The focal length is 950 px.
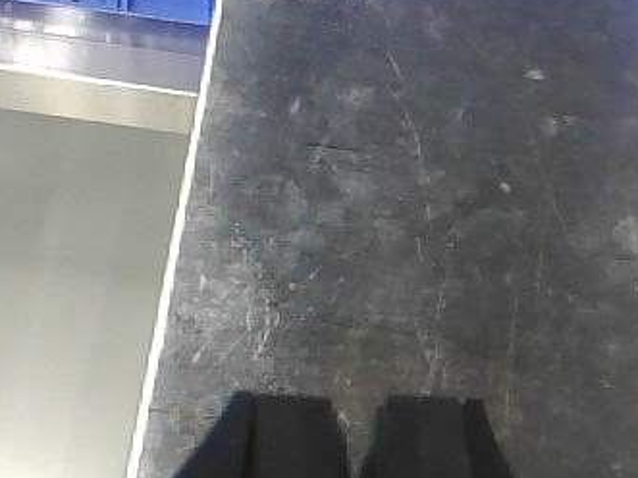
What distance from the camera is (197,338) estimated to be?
0.766 ft

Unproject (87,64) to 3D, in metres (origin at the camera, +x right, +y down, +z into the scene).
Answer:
(-0.181, -0.137, 0.758)

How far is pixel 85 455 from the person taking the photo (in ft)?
3.44

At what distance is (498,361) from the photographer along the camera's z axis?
23.8 centimetres

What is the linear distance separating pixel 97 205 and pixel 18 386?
0.25 metres

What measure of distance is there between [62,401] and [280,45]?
87.4 centimetres

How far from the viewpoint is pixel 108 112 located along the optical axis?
2.549 ft

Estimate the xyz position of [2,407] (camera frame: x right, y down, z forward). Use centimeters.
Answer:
(-34.8, 18.6, 106.6)

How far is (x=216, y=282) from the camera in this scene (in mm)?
241

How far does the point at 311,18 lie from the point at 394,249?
0.08 m

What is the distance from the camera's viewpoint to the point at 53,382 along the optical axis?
1085 millimetres

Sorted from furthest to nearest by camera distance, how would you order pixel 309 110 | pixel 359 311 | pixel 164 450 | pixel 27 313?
pixel 27 313 → pixel 309 110 → pixel 359 311 → pixel 164 450

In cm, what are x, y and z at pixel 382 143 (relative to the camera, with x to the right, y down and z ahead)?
(1.8, -2.7, 26.6)

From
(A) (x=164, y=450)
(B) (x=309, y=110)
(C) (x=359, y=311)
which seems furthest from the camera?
(B) (x=309, y=110)

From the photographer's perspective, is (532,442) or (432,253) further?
(432,253)

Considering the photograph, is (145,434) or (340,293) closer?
(145,434)

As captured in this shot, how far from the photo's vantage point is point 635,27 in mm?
294

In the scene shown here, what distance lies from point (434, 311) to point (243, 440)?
14.4 cm

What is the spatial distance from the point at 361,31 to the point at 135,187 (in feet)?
3.15

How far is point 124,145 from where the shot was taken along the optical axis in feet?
4.07

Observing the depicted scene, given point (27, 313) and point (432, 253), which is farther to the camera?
point (27, 313)

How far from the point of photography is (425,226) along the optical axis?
255 mm

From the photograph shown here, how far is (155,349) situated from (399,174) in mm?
82
